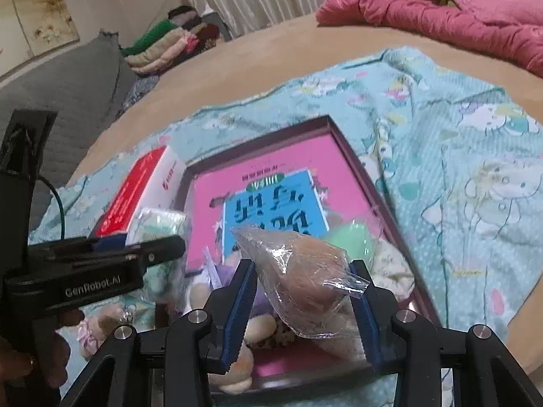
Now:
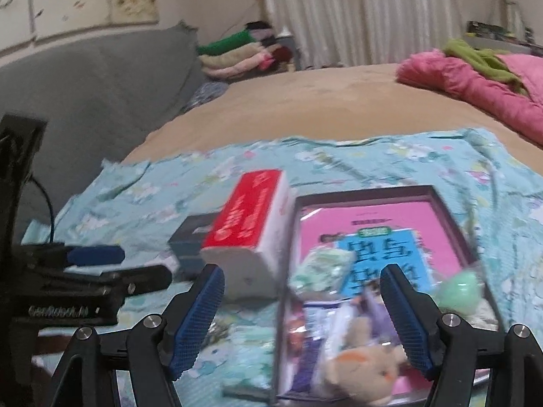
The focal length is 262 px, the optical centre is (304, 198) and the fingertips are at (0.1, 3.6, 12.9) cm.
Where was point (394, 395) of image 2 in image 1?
[263, 377]
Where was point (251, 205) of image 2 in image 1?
[131, 189]
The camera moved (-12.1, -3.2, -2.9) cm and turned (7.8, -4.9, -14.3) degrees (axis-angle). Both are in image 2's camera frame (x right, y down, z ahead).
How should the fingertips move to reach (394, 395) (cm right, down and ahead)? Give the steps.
In image 1: (263, 377)
Lens distortion: too large to triangulate
Depth ≈ 17.8 cm
Right of the camera ≈ 8.2 cm
Down from the camera ≈ 18.0 cm
From the fingertips = (right, down, depth) - fingertips = (8.2, 18.0, 17.8) - (0.1, 3.6, 12.9) = (8.1, 14.4, 4.9) cm
Would closing now pinch that exact spot? no
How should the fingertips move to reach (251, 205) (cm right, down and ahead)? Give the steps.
In image 1: (131, 189)
Lens distortion: too large to triangulate
Depth ≈ 32.5 cm
Right of the camera = (x - centre x) * depth / focal length = (251 - 304) * 32.5 / 262 = -6.6 cm
Down from the camera = (y - centre y) * depth / focal length = (205 - 198) * 32.5 / 262 = 0.9 cm
From the fingertips = (right, down, depth) - fingertips = (-6.6, 0.9, 32.5) - (0.1, 3.6, 12.9) = (-6.7, -2.7, 19.6) cm
Would closing now pinch that exact spot? no
